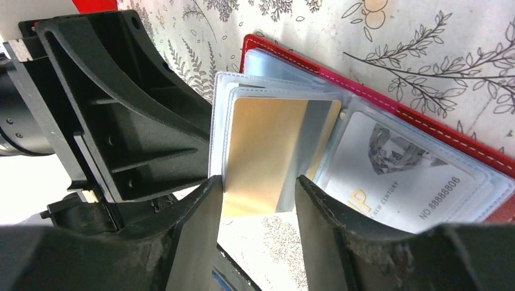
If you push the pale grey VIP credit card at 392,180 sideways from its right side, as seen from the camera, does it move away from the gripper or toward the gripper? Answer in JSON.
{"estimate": "toward the gripper"}
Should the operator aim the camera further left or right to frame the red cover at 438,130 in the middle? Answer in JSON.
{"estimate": "right"}
